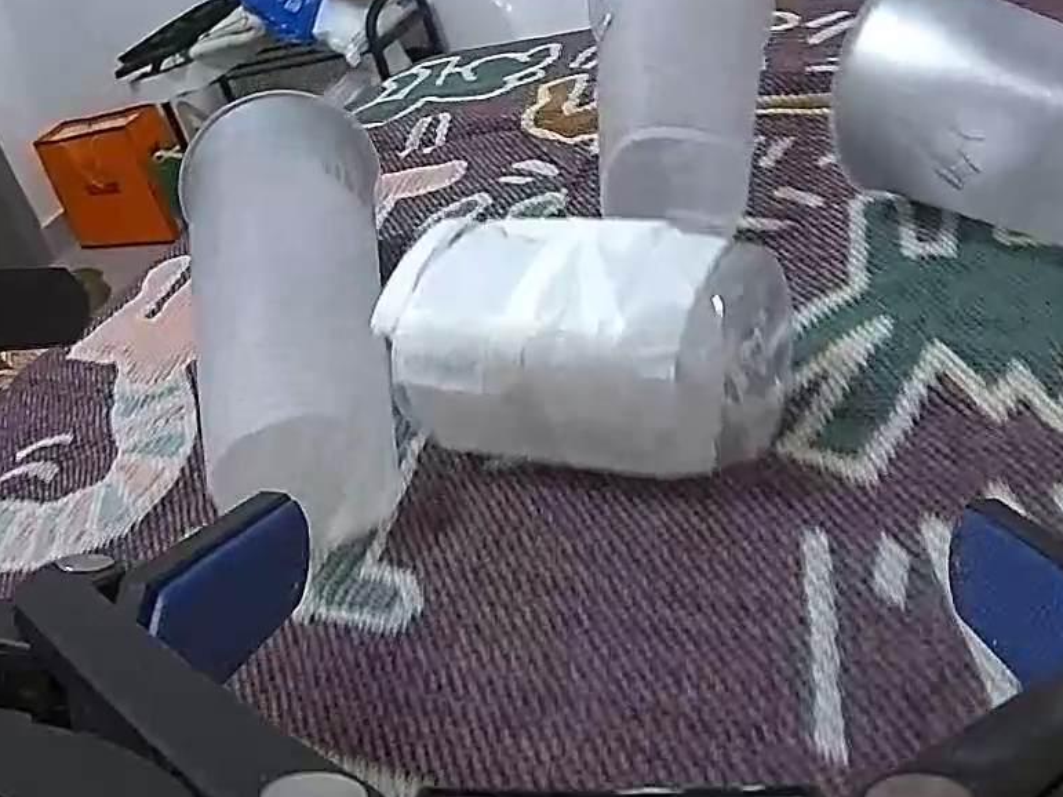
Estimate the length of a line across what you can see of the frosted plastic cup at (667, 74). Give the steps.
Actual size ≈ 6.3 cm
Opposite edges: (597, 65), (759, 87)
Size in the image = √((759 - 597)² + (87 - 65)²) = 163 px
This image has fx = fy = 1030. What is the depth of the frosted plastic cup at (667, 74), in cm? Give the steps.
Depth = focal length · actual size / size in the image = 1030 · 6.3 / 163 = 39.8 cm
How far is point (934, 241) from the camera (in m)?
0.33
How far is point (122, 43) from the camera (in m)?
2.23
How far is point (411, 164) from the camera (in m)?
0.50
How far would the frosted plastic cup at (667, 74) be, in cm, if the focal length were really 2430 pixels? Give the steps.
Depth = focal length · actual size / size in the image = 2430 · 6.3 / 163 = 93.9 cm
